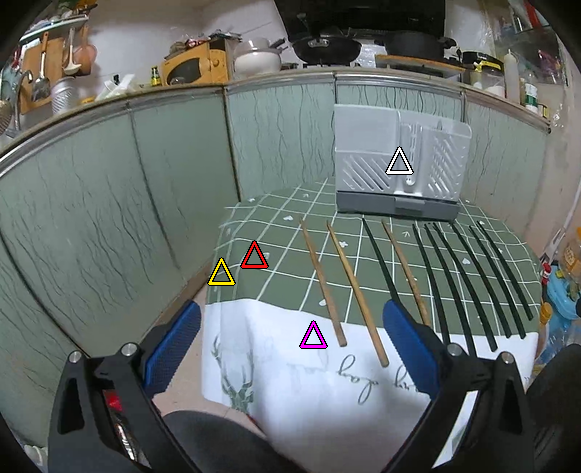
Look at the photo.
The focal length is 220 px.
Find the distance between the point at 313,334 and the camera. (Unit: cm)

19.6

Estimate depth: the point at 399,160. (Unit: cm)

31.3

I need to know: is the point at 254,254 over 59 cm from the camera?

Nope.

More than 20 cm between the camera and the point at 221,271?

Yep.

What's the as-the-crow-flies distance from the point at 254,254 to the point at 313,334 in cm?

14.4

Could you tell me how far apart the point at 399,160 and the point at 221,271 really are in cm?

32.5

